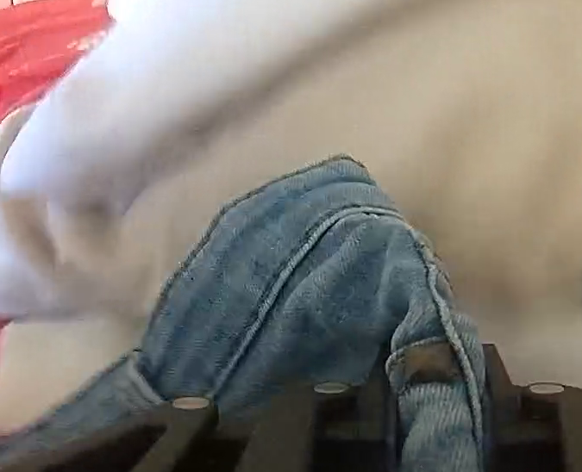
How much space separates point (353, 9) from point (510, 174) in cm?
9.7

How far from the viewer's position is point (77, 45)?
2.137 feet

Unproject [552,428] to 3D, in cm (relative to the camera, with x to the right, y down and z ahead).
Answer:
(3.6, 2.8, 8.4)

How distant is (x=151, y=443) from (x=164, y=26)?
0.250 meters

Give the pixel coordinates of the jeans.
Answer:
[319,264]

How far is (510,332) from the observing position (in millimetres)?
241

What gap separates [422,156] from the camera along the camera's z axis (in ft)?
0.809

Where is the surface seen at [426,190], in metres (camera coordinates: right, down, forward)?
(0.052, -0.017, 0.245)

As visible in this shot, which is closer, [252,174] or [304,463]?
[304,463]

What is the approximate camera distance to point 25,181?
33.0 centimetres

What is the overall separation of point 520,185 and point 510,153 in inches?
0.52

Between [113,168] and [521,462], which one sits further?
[113,168]

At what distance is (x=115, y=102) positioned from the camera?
0.296 m

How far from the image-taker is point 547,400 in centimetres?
8.8

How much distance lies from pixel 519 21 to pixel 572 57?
0.028 m

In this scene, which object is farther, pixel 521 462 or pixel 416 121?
pixel 416 121

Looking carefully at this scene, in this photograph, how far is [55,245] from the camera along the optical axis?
1.079ft

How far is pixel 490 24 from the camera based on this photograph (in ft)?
0.849
